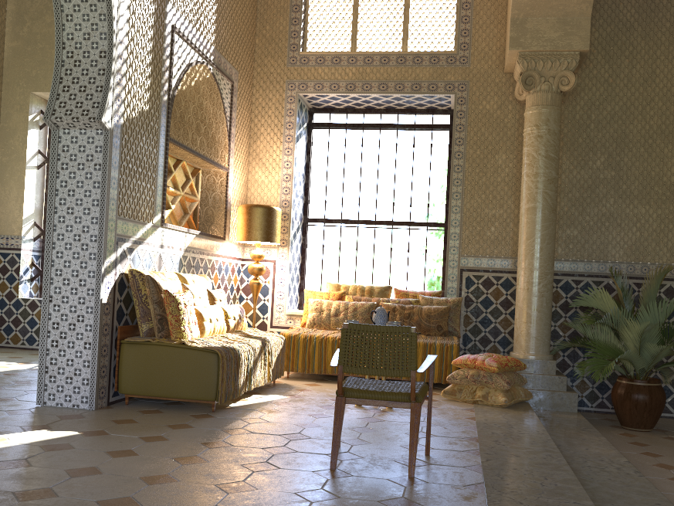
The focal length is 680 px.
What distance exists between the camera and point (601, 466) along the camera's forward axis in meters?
6.84

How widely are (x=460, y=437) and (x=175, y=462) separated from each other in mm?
3005

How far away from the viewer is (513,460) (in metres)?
6.16

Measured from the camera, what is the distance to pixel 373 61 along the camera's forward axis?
12312 mm

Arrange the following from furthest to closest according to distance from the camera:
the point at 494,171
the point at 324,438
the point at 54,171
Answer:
the point at 494,171 > the point at 54,171 > the point at 324,438

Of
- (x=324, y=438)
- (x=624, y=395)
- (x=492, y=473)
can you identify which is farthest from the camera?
(x=624, y=395)

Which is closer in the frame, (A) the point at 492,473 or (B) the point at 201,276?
(A) the point at 492,473

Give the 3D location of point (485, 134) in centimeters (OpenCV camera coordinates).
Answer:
(257, -205, 1189)

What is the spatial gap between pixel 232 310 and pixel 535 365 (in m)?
4.75

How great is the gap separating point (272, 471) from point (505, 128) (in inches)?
325

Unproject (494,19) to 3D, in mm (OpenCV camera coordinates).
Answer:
(2732, -4034, 11986)

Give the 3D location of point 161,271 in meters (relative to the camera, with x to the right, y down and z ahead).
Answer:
(-2.33, 0.25, 9.13)

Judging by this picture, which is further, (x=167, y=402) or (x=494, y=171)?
(x=494, y=171)

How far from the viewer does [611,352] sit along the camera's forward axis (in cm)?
943

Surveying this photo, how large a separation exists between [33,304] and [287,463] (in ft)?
30.6

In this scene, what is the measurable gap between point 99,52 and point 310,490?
213 inches

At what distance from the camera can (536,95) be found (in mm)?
10906

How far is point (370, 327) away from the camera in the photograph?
558 centimetres

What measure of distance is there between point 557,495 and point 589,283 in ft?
22.8

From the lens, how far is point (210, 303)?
31.6ft

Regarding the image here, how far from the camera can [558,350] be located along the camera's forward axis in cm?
1083

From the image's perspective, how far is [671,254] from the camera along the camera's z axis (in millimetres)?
11227

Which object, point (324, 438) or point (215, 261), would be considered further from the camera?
point (215, 261)
